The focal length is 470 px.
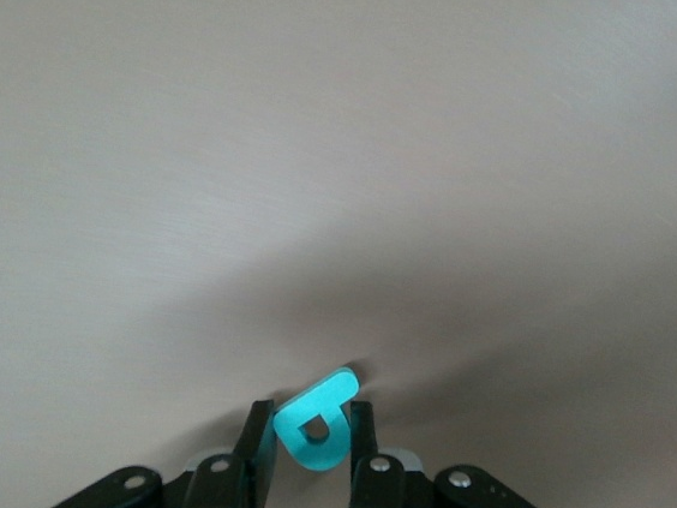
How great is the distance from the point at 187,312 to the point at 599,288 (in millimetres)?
156

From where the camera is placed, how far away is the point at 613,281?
0.179m

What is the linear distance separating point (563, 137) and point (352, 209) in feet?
0.284

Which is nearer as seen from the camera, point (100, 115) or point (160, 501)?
point (160, 501)

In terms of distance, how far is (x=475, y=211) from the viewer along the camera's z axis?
0.176 metres

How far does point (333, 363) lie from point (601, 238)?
114 millimetres

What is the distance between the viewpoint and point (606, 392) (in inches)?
7.02

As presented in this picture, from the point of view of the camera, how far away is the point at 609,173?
17.9 centimetres

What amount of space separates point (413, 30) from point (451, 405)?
0.467 ft

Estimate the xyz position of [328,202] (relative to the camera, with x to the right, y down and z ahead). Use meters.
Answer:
(-0.004, -0.019, 0.172)

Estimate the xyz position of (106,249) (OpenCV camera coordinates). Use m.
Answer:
(-0.084, -0.002, 0.168)

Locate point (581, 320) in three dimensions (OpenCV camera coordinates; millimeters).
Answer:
(94, 25, 178)

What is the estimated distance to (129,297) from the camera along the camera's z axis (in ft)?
0.550

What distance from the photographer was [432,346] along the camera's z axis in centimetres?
17.4

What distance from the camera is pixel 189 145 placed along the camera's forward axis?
170 millimetres

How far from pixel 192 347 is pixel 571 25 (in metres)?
0.189

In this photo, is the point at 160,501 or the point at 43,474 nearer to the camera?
the point at 160,501

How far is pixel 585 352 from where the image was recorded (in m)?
0.178

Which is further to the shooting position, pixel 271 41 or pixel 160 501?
pixel 271 41

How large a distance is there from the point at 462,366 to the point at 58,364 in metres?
0.148

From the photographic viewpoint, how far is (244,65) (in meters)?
0.171
